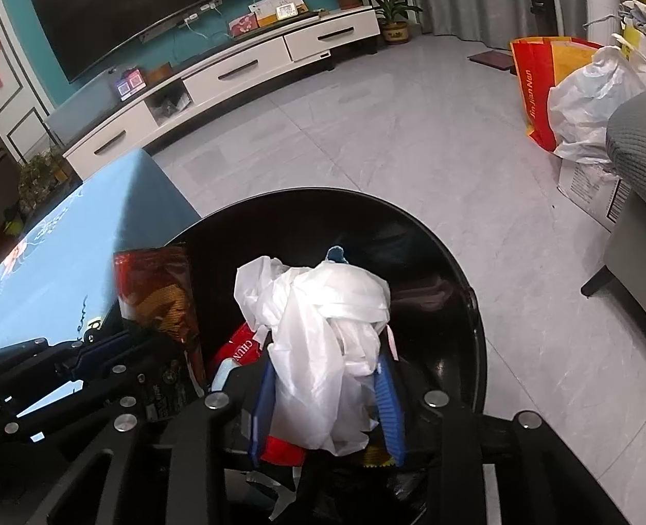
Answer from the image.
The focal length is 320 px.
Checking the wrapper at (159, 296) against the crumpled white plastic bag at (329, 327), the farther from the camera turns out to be the wrapper.
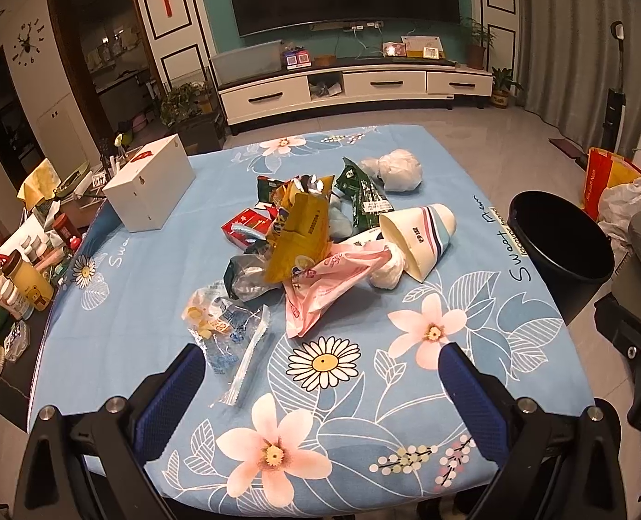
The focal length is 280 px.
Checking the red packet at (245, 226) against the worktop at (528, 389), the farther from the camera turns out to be the red packet.
